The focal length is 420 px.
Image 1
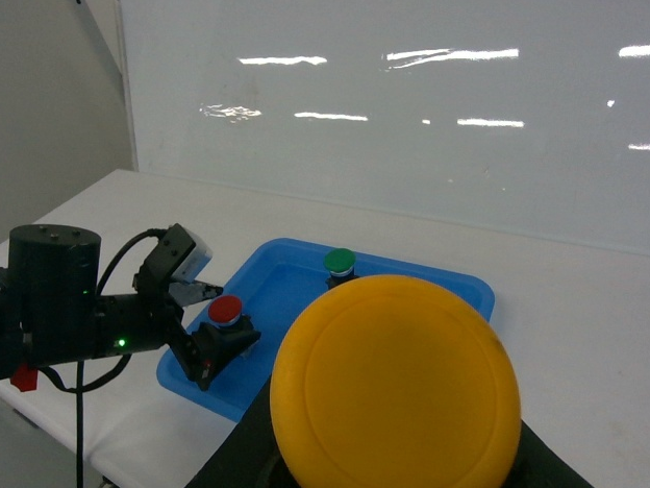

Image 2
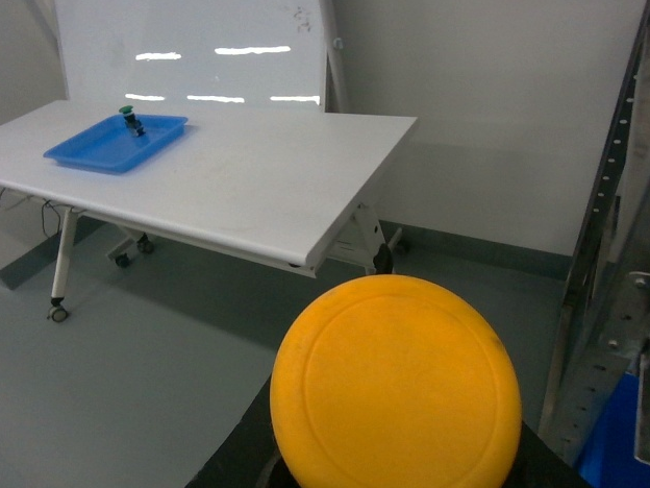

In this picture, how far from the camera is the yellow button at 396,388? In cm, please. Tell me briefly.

Roughly 6.4 centimeters from the viewpoint.

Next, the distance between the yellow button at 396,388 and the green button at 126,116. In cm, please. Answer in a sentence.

The distance is about 121.9 centimeters.

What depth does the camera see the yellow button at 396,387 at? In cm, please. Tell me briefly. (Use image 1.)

6.3 centimeters or so.

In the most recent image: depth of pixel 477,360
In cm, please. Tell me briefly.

Roughly 6.6 centimeters.

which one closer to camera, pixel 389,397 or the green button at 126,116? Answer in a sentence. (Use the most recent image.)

That would be pixel 389,397.

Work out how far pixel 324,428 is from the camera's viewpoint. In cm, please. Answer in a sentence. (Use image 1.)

I'd say 6.1 centimeters.

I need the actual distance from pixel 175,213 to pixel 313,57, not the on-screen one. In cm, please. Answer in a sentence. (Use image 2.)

The distance is about 53.3 centimeters.

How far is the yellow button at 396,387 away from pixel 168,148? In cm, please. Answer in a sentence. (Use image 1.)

I get 95.4 centimeters.

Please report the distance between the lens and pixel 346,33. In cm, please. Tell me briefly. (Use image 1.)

63.6 centimeters, roughly.

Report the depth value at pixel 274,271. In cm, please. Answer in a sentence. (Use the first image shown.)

Its depth is about 60.5 centimeters.

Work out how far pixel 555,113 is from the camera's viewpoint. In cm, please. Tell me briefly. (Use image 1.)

Depth: 52.5 centimeters.

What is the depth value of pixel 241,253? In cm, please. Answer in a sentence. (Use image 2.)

I'd say 71.3 centimeters.

